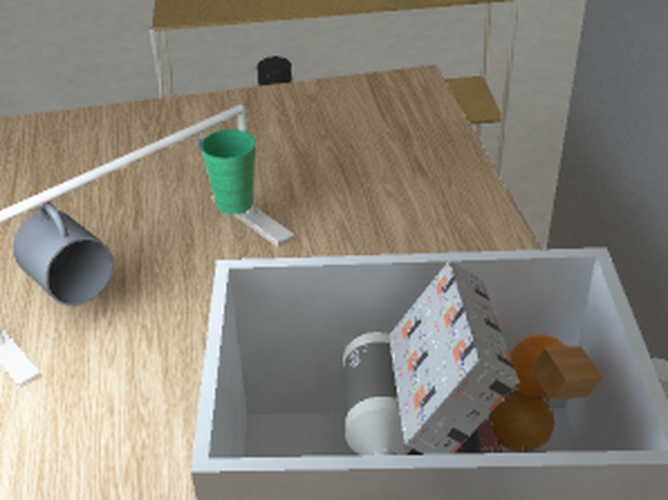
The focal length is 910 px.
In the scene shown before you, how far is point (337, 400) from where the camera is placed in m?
1.02

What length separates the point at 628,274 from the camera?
1.63 m

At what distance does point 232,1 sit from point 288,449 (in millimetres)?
1125

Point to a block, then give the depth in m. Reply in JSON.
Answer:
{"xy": [566, 373], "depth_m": 0.823}

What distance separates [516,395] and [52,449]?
508 mm

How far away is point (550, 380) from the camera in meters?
0.83

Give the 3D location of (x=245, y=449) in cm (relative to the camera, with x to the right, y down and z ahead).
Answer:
(-9.7, 21.8, 99.1)

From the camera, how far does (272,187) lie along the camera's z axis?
4.552ft

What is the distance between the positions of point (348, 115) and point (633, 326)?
819 mm

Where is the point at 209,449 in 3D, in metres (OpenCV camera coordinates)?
(-0.099, 0.159, 0.720)

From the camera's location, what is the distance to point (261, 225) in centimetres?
129.3

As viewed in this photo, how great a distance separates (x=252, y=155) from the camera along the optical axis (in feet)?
3.92

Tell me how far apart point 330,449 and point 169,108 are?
0.80 meters

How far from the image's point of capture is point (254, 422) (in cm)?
102.1

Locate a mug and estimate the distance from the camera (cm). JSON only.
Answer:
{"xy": [72, 265], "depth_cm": 117.3}

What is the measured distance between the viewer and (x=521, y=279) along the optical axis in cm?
91.1
